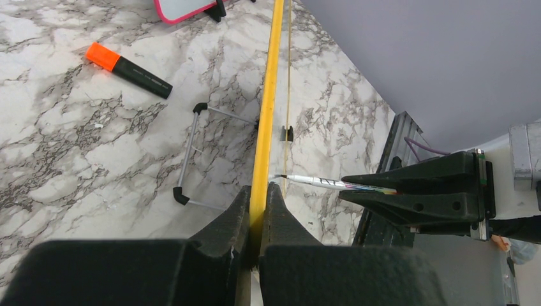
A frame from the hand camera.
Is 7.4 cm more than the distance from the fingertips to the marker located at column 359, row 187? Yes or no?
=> No
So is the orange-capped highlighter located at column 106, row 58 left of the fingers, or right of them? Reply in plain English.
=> Left!
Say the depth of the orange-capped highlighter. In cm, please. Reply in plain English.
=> I'd say 33.9 cm.
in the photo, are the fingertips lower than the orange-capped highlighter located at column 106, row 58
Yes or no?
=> Yes.
